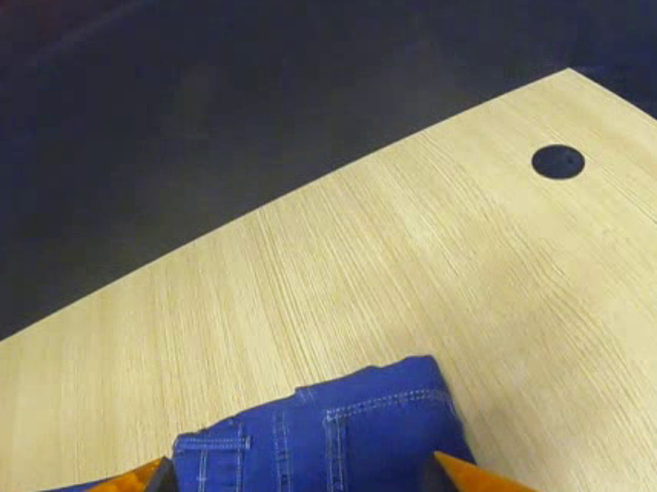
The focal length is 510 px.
> depth of the surface at x=633, y=442
Reply in plain English.
The distance from the camera to the surface at x=633, y=442 comes out to 0.251 m.
> how far away is the surface at x=600, y=410 from the camera in this shot
Reply in plain English.
The surface at x=600, y=410 lies at roughly 0.276 m from the camera.
> How far away from the viewer does the surface at x=112, y=422 sit? Reply in plain English.
The surface at x=112, y=422 has a depth from the camera of 0.410 m.
> What's the depth to the surface at x=214, y=150? Reply in plain English.
In camera coordinates, the surface at x=214, y=150 has a depth of 0.452 m.
> depth from camera for the surface at x=118, y=282
Reply in plain English.
The distance from the camera to the surface at x=118, y=282 comes out to 0.552 m.
> Does the surface at x=26, y=206 sit beyond the 0.2 m mark from the camera? True or false?
True.
> How far from the camera would you say the surface at x=352, y=246 is? Reply in plain English.
The surface at x=352, y=246 has a depth from the camera of 0.463 m.
